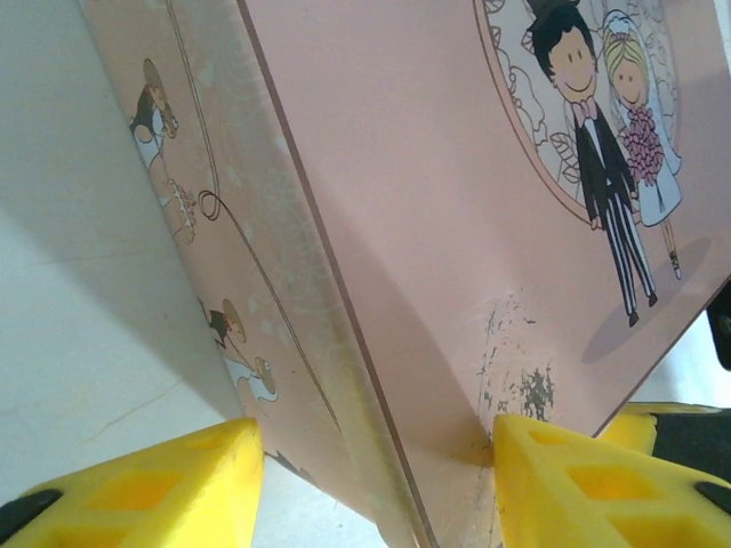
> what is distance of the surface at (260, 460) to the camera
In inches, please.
About 3.7 in
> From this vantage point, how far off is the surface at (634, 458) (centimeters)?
About 7.0 cm
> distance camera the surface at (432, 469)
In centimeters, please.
About 8.4 cm
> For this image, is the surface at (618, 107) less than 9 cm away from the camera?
No
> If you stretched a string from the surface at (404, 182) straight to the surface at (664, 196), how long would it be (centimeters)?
About 11.9 cm
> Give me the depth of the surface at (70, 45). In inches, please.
About 5.1 in
